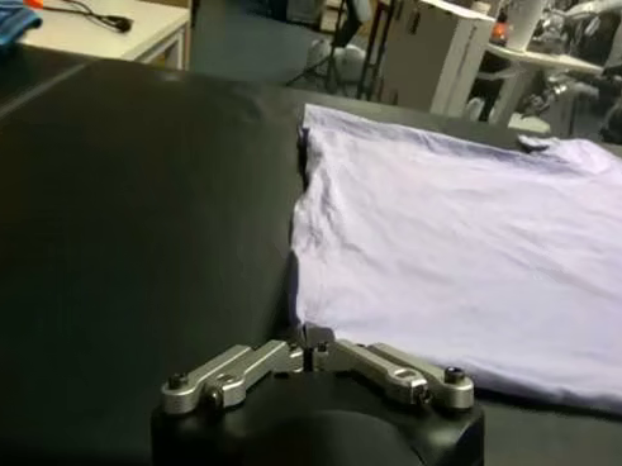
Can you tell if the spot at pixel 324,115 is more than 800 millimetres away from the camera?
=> No
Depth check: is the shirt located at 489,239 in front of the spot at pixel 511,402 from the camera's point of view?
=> No
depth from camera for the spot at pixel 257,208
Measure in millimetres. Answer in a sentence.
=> The estimated depth of the spot at pixel 257,208 from the camera is 354 millimetres.
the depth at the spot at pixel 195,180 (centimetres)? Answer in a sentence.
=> Measured from the camera, the spot at pixel 195,180 is 37.3 centimetres away.
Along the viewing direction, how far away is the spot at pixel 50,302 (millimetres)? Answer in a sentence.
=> The spot at pixel 50,302 has a depth from the camera of 227 millimetres.
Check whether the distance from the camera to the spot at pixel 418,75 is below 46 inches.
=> No
